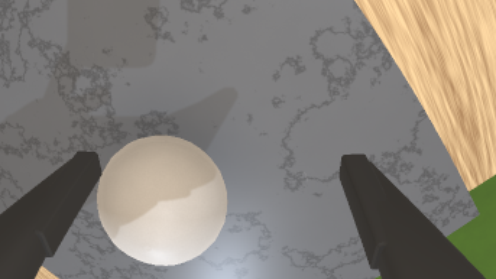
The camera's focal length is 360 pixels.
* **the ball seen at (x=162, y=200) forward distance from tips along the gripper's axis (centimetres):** 5.1
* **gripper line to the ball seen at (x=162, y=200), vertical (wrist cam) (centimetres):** down 5.3
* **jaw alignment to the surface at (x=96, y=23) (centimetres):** left 8.1, then up 2.0
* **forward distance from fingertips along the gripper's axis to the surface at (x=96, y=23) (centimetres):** 11.3
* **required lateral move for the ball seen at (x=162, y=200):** left
